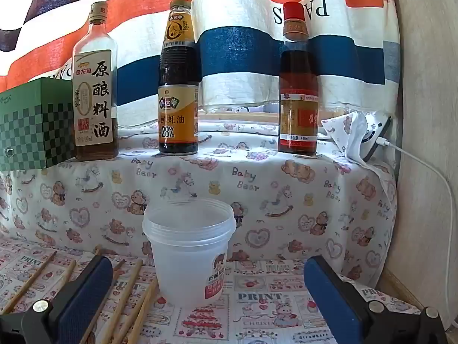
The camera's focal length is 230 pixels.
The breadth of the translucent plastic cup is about 0.08 m.
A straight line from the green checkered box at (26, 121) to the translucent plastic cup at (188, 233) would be 0.29 m long.
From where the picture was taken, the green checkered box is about 0.24 m away.
